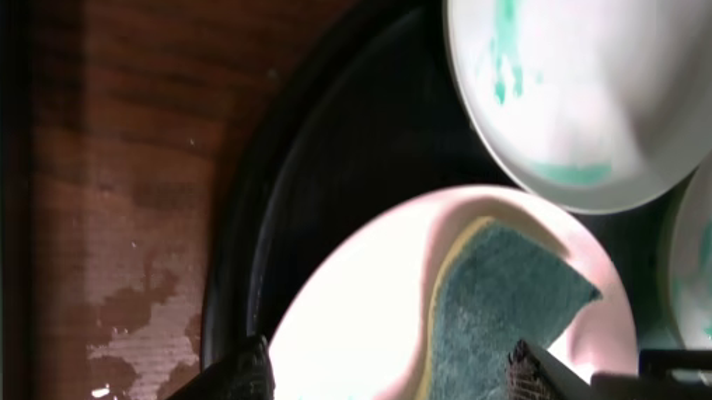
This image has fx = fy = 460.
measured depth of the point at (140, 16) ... 16.5 centimetres.
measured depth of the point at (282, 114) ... 16.4 centimetres.
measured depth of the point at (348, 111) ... 18.3 centimetres.
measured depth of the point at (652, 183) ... 21.9 centimetres.
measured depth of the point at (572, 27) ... 19.6 centimetres.
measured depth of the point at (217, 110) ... 17.5 centimetres.
